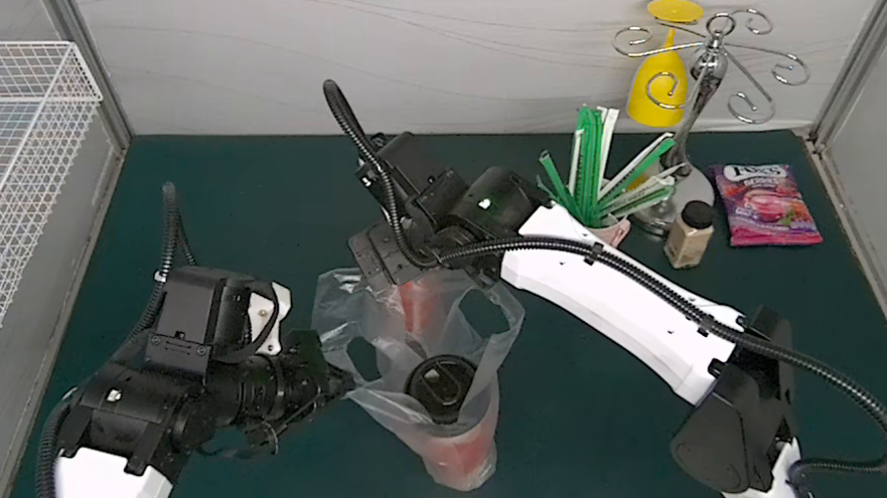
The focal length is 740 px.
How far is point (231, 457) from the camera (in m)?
0.58
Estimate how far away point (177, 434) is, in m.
0.49
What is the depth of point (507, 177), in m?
0.61
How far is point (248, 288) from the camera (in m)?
0.59
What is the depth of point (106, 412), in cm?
48.7
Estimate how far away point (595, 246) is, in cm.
55.4
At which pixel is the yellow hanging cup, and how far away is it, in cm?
(666, 70), 104.6 cm
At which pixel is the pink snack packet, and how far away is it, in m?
(763, 205), 1.119 m
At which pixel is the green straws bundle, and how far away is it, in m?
(594, 201), 1.032 m
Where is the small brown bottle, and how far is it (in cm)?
(689, 237), 102.0 cm
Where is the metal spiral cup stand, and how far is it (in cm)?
(682, 183), 110.6 cm
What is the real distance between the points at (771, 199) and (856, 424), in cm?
70.3
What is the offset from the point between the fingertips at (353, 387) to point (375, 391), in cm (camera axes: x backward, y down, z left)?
1.2, 0.1, -2.2
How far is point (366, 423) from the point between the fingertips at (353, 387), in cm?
3.7
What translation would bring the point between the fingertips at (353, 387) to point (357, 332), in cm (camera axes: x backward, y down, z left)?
-5.2, -4.5, 0.2
